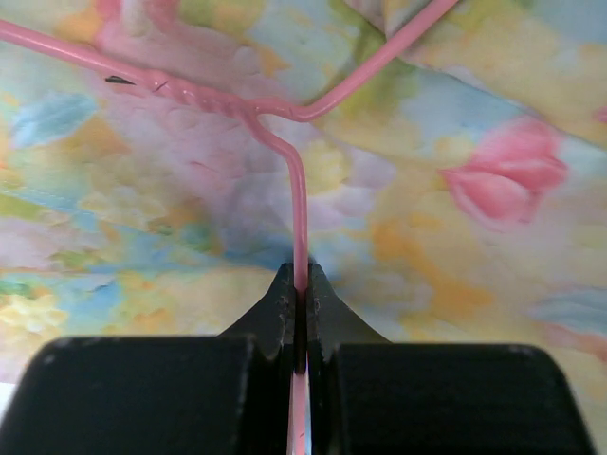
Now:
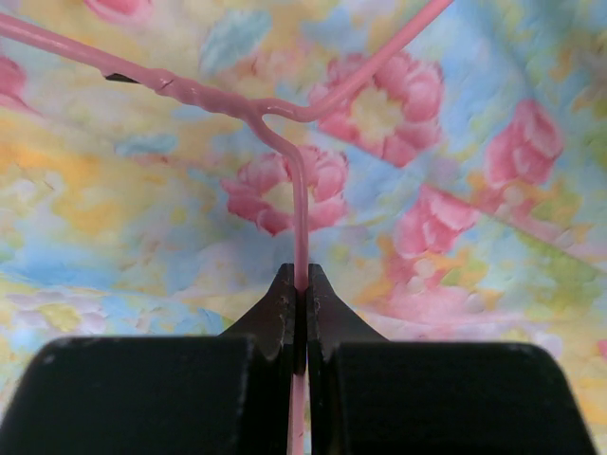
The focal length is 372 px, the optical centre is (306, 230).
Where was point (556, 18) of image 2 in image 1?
out of view
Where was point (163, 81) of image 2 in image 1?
moved
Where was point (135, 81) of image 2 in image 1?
moved
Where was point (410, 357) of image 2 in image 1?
on the gripper
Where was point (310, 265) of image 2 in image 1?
on the gripper
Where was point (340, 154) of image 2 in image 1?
moved
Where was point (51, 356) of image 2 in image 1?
on the gripper
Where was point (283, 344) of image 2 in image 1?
on the gripper
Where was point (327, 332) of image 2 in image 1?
on the gripper
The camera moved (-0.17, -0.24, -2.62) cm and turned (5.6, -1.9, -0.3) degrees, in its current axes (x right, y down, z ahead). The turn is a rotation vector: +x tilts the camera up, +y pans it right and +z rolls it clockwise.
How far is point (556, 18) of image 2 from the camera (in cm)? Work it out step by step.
Match in image 1: out of view, so can't triangulate
Depth by eye ≈ 12.9 cm
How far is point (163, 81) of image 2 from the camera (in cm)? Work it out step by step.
Match in image 1: it moved, so can't triangulate
Depth by eye ≈ 11.9 cm
